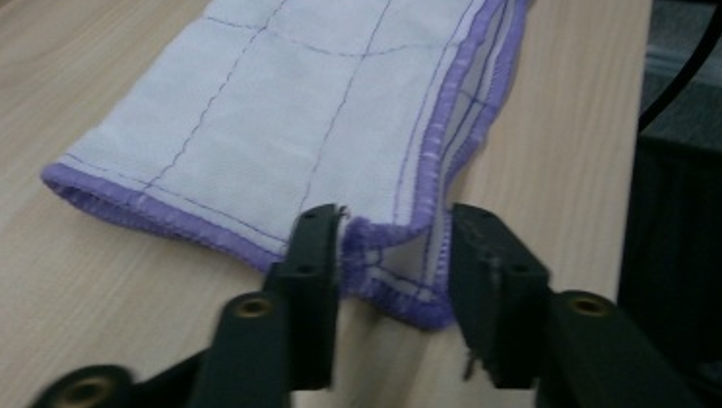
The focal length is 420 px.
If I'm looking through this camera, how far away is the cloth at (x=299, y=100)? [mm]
about 163 millimeters
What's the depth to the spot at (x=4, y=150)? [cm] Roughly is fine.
about 16 centimeters
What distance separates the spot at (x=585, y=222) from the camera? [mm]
about 134 millimeters
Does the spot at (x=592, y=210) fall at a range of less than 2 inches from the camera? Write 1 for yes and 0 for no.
0
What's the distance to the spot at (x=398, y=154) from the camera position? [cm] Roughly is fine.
about 14 centimeters
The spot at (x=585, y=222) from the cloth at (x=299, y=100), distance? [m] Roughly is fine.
about 0.11 meters
